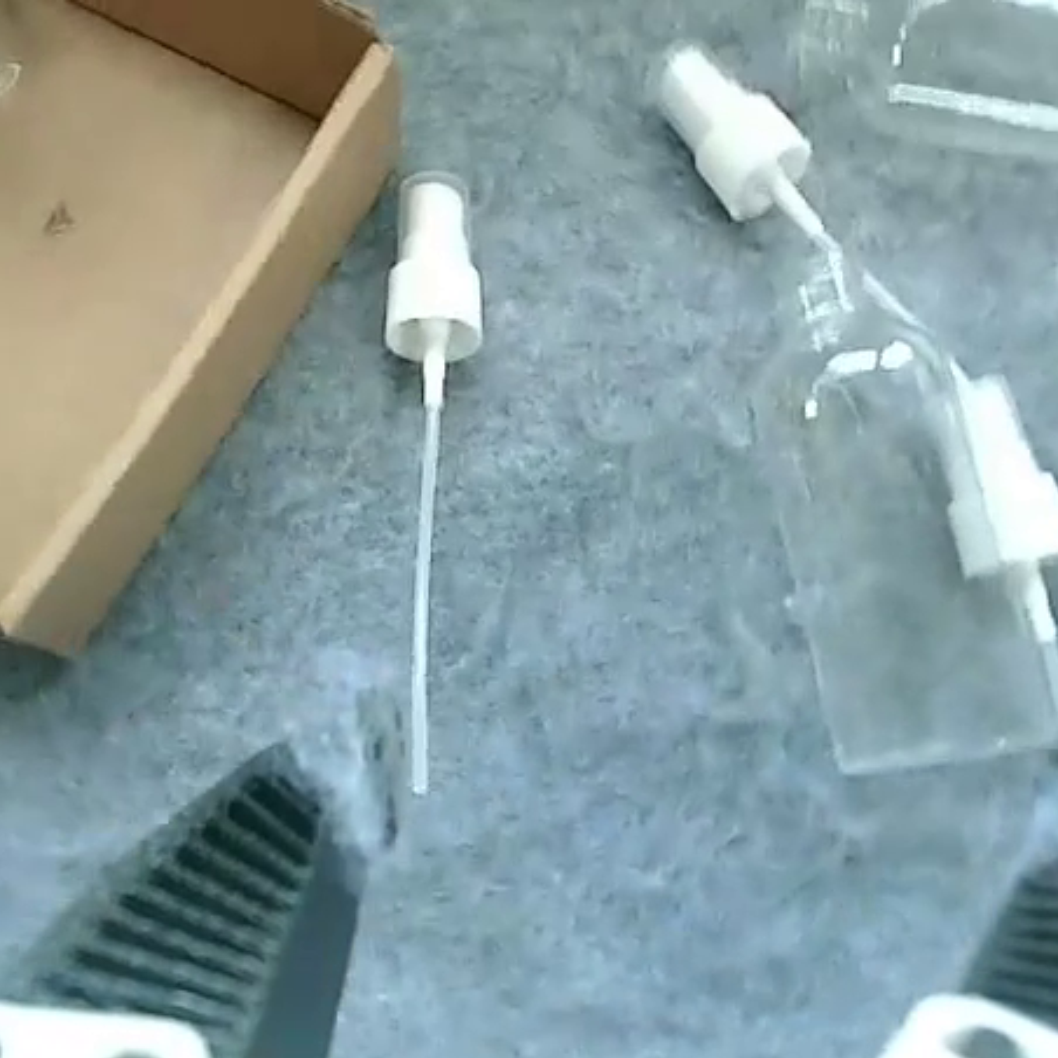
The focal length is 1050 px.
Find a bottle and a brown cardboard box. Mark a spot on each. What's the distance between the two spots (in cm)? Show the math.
Bottle: pixel (923, 525), depth ≈ 24.9 cm
Brown cardboard box: pixel (33, 387), depth ≈ 25.9 cm
Gap in the image plane ≈ 21.5 cm
Depth gap = 25.9 - 24.9 = 1.0 cm
Total distance = √(gap in the image plane² + depth gap²) = √(21.5² + 1.0²) = 21.5 cm
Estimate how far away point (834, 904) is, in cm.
22.9
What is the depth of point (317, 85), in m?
0.260
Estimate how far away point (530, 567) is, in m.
0.248
